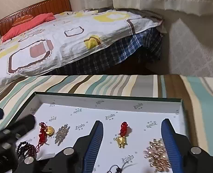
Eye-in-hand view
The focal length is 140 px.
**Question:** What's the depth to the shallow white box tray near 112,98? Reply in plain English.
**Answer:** In camera coordinates, the shallow white box tray near 112,98 has a depth of 0.253 m.

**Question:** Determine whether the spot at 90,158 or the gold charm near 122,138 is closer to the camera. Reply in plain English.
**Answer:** Of the spot at 90,158 and the gold charm near 122,138, the lower depth value goes to the spot at 90,158.

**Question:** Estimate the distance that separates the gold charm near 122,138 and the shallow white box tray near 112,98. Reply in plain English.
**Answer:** Going straight from the gold charm near 122,138 to the shallow white box tray near 112,98 covers 0.075 m.

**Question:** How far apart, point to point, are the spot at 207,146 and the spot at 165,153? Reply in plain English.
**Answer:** The estimated distance from the spot at 165,153 to the spot at 207,146 is 0.069 m.

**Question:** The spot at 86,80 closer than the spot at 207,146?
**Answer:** Nope

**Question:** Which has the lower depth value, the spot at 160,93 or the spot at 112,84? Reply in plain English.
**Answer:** Of the spot at 160,93 and the spot at 112,84, nearest the camera position is the spot at 160,93.

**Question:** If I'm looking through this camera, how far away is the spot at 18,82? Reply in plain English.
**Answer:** Relative to the camera, the spot at 18,82 sits at a depth of 0.479 m.

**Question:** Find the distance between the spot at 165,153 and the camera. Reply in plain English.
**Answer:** Measured from the camera, the spot at 165,153 is 0.174 m away.

